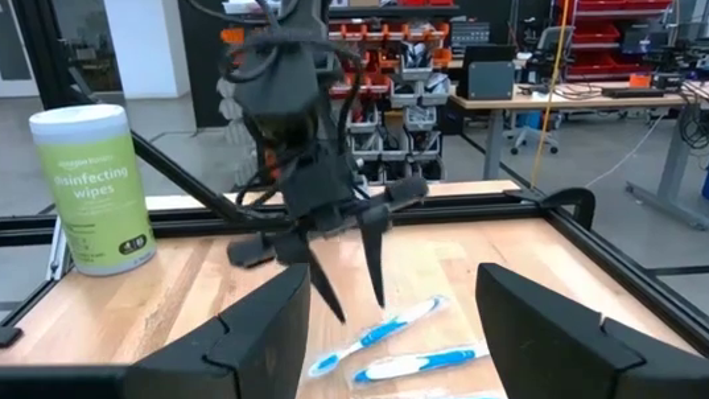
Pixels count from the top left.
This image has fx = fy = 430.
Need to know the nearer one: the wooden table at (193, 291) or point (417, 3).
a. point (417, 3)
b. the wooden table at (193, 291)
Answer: b
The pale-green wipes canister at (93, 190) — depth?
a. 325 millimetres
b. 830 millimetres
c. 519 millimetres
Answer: c
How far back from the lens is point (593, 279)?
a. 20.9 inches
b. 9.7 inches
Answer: a
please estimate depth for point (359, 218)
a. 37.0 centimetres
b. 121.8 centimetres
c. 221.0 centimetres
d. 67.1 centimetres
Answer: a
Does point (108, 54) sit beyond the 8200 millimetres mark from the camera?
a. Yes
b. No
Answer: b
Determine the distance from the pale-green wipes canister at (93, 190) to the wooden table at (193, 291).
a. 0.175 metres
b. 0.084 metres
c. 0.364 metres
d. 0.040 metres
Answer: a
